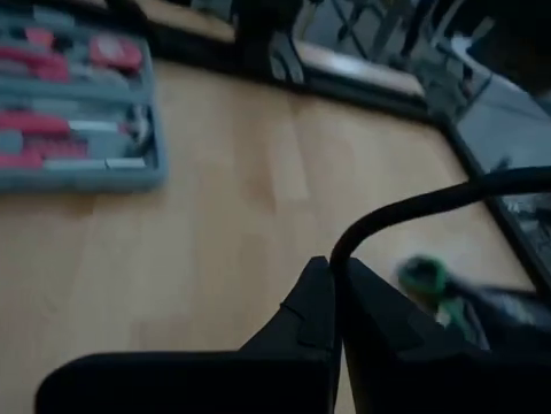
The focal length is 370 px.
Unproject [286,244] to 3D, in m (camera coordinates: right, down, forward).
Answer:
(0.012, 0.038, 0.381)

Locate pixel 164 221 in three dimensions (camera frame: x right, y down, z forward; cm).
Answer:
(-10.2, 1.3, 35.3)

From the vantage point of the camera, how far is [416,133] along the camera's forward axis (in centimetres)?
63.4

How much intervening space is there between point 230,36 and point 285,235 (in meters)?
0.387

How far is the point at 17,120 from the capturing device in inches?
13.88

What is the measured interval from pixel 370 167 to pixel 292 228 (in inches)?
7.39

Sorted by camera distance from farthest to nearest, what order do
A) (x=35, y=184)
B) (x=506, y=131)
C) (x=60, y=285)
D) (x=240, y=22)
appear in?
1. (x=506, y=131)
2. (x=240, y=22)
3. (x=35, y=184)
4. (x=60, y=285)

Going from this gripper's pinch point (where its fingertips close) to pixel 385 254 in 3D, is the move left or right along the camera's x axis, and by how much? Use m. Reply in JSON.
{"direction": "right", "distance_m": 0.107}

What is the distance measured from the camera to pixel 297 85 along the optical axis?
0.574 m

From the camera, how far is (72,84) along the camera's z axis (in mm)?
404

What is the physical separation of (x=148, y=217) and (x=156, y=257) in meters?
0.043

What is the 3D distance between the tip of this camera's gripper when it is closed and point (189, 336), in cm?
21.6

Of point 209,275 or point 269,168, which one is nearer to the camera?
point 209,275

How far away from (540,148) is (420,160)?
10.296 ft

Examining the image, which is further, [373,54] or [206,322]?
[373,54]

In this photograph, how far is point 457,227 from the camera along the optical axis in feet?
1.628

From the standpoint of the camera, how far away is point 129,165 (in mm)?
356

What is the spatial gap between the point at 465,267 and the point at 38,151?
471 mm

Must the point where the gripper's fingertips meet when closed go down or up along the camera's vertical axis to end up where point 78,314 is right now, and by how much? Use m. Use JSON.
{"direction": "down", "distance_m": 0.058}

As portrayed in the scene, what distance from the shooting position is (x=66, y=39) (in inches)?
18.03

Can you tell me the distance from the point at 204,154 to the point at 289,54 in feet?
0.782

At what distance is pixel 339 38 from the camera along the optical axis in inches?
120.44

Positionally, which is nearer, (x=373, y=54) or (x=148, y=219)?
(x=148, y=219)

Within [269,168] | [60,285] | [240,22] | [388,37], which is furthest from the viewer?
[388,37]

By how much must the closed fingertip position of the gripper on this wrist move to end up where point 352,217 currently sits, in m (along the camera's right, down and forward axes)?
(0.075, -0.006, 0.331)

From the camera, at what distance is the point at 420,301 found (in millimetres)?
385

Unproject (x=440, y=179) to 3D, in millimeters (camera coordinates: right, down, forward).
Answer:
(256, -42, 561)
